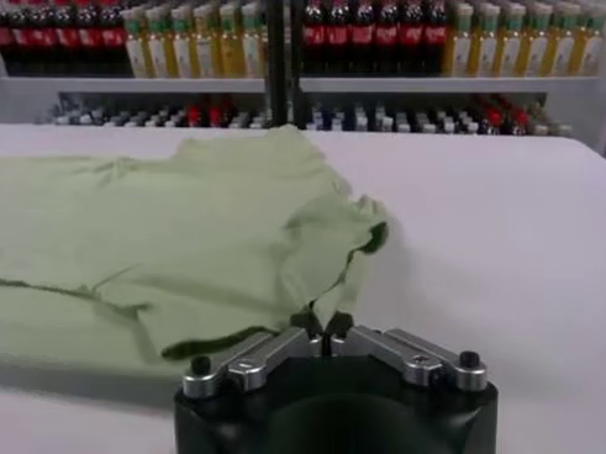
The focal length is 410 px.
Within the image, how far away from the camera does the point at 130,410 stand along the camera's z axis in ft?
0.71

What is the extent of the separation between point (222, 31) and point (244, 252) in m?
1.12

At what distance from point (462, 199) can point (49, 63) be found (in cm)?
141.1

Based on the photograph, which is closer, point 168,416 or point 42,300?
point 168,416

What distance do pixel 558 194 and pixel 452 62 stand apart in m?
0.91

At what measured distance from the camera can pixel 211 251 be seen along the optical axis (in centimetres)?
32.3

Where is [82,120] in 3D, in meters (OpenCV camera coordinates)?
(-0.738, -0.356, 1.377)

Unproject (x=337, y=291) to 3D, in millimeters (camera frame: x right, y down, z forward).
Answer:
(23, 43, 272)

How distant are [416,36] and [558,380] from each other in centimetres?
115.5

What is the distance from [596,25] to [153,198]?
4.319 feet

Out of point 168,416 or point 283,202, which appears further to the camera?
point 283,202

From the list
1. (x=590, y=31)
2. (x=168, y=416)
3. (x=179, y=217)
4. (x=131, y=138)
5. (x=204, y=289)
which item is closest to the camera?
(x=168, y=416)

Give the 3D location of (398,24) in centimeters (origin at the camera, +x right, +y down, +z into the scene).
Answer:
(27.4, -58.5, 117.5)

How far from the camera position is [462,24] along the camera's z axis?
3.773ft

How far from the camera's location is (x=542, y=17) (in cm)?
111.8

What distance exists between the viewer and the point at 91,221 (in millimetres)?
377

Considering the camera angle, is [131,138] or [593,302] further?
[131,138]

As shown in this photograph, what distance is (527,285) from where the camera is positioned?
0.30m

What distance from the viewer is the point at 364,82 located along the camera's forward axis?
1215 mm

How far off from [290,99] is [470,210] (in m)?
0.92

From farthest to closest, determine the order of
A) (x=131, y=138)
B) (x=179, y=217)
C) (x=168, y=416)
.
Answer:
(x=131, y=138) → (x=179, y=217) → (x=168, y=416)

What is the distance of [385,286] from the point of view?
30.3 cm

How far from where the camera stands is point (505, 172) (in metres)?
0.47
